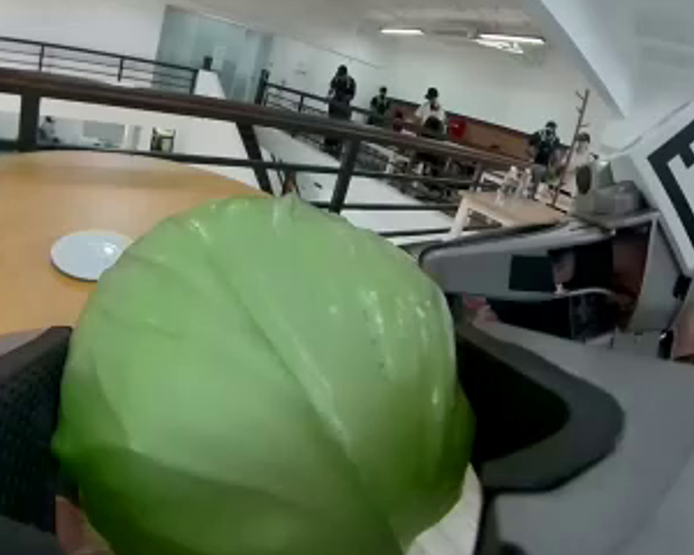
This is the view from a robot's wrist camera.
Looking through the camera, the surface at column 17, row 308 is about 36 cm away.
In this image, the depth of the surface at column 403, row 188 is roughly 484 cm.
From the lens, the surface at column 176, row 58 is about 552 cm away.
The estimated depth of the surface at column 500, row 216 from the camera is 194 cm.
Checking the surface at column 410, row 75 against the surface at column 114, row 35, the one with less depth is the surface at column 114, row 35.
